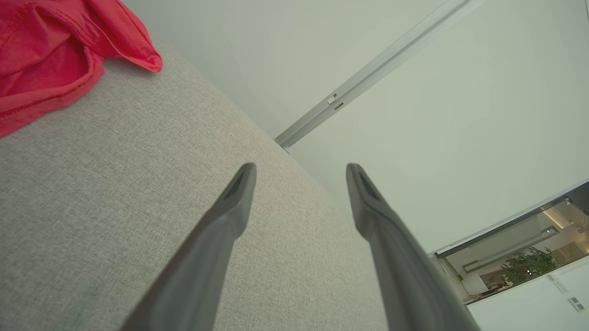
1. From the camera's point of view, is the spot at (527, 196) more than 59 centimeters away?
Yep.
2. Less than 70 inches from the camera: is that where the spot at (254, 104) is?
Yep.
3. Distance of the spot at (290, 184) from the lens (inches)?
Around 16.0 inches.
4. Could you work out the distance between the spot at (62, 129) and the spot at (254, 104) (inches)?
Around 23.2 inches.
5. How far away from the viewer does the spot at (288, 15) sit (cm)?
Around 59.8 centimeters.
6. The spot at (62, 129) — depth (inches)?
Around 6.6 inches.
